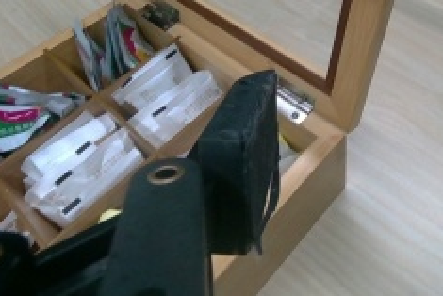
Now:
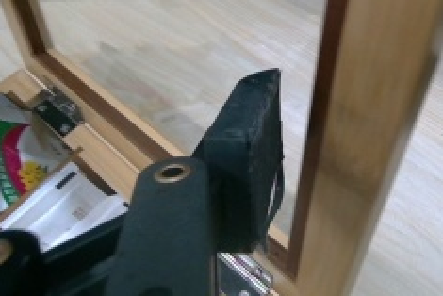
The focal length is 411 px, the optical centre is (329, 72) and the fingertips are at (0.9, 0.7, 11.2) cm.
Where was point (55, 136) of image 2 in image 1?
[159, 32]
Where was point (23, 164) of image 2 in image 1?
[136, 49]
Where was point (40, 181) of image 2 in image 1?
[150, 57]
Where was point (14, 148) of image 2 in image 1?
[129, 39]
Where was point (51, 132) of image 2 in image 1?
[156, 30]
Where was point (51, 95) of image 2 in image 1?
[154, 7]
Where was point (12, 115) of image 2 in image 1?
[126, 20]
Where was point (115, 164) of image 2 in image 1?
[206, 47]
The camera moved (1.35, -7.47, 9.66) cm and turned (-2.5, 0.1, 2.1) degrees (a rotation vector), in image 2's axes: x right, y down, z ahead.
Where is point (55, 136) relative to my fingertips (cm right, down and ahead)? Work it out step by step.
Match in image 1: (159, 32)
Lens distortion: small
Without the rotation = (159, 32) rotated by (2.5, -0.1, -2.1) degrees = (156, 20)
Disparity in y = 20 − 136 = -116 px
Pixels from centre = 20 − 72 = -52 px
Depth = (focal length × move down − pixels from centre × move ahead) / disparity = (411 × (-7.47) − (-52) × 9.66) / (-116) = (-3070.17 − (-502.32)) / (-116) = -2567.85 / (-116) = 22.1 cm
Right of the camera = (x − centre x) × depth / focal length = (55 − 329) × 22.1 / 411 = -14.7 cm
Down from the camera = (y − centre y) × depth / focal length = (136 − 72) × 22.1 / 411 = 3.4 cm
Offset = (right, down, depth) − fingertips = (-14.7, 3.4, 22.1) − (0.9, 0.7, 11.2) = (-15.6, 2.7, 10.9) cm
Between the fingers? no
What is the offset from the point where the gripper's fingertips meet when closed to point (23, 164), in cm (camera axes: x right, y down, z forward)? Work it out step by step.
Match in image 1: (136, 49)
Lens distortion: small
Without the rotation = (136, 49) rotated by (2.5, -0.1, -2.1) degrees = (133, 38)
Disparity in y = 38 − 164 = -126 px
Pixels from centre = 38 − 72 = -34 px
Depth = (focal length × move down − pixels from centre × move ahead) / disparity = (411 × (-7.47) − (-34) × 9.66) / (-126) = (-3070.17 − (-328.44)) / (-126) = -2741.73 / (-126) = 21.8 cm
Right of the camera ≈ -16.4 cm
Down from the camera ≈ 4.9 cm
Offset = (right, down, depth) − fingertips = (-16.4, 4.9, 21.8) − (0.9, 0.7, 11.2) = (-17.3, 4.2, 10.6) cm
Between the fingers? no
